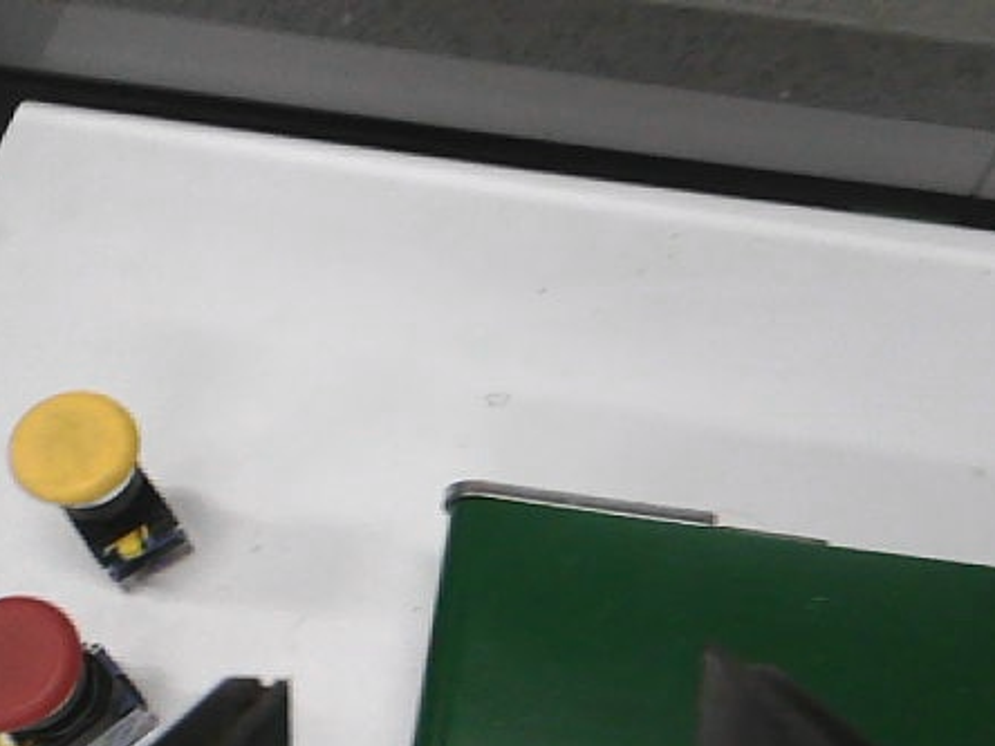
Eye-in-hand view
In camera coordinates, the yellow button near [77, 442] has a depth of 33 centimeters.
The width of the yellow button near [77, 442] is 4 centimeters.
